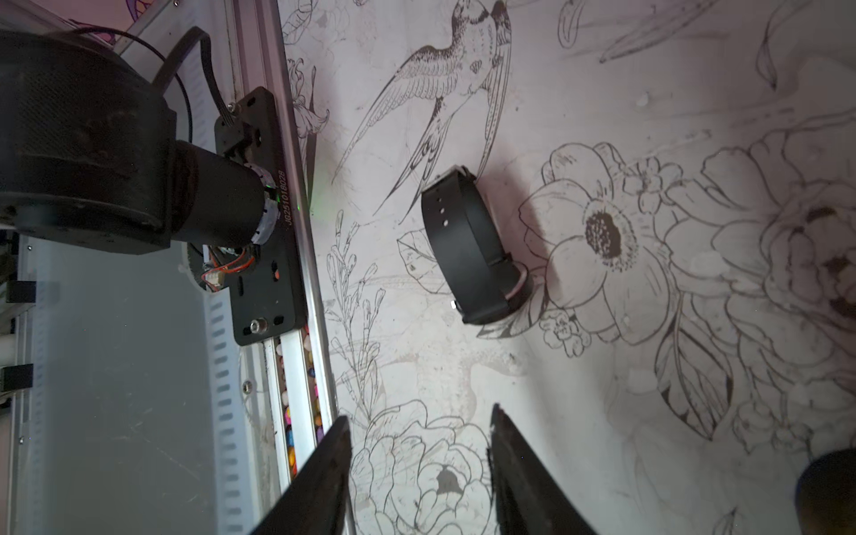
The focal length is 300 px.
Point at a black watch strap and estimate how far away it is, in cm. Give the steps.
Position in the image: (488, 281)
Endpoints: (434, 183), (506, 316)
Size in the image = √((506 − 434)² + (316 − 183)²) = 151 px
Actual size ≈ 6.6 cm
Depth = focal length × actual size ÷ size in the image = 300 × 6.6 ÷ 151 = 13.1 cm
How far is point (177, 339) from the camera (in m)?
0.287
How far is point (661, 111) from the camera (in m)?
0.147
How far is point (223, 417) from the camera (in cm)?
25.1
